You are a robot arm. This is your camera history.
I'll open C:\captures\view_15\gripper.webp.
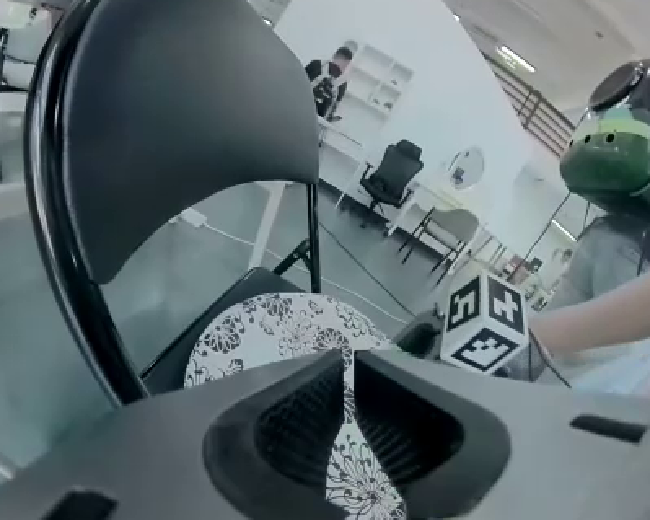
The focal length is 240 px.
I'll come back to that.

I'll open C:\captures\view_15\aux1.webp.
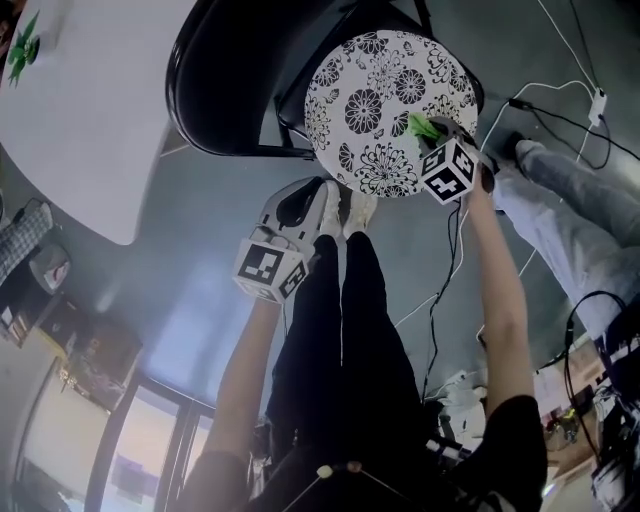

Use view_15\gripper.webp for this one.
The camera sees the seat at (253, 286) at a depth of 47.2 centimetres.
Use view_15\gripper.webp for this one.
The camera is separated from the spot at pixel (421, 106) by 240.5 centimetres.
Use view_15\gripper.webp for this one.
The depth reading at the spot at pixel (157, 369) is 26.1 centimetres.
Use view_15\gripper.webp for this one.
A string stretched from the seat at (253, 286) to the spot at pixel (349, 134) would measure 272.4 centimetres.
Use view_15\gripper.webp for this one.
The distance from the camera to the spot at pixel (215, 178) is 18.9 centimetres.
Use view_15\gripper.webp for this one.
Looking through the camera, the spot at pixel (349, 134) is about 267.8 centimetres away.
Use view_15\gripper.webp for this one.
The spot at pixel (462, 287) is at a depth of 24.8 centimetres.
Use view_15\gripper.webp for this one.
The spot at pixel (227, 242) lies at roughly 122.7 centimetres from the camera.
